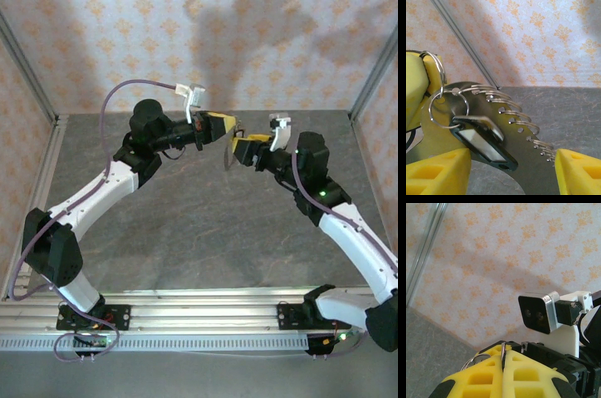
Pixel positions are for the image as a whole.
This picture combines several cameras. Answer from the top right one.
**Checking alignment with the dark key at (482, 141): does the arm go left or right? Answer in a sentence.**
Relative to the gripper, the dark key at (482, 141) is on the left.

**Tell me how to nudge the arm so it's aiming right at the notched silver disc at (482, 103). Answer in a sentence.**
In its own frame, the gripper should go toward the notched silver disc at (482, 103) by 2 centimeters left and 3 centimeters up.

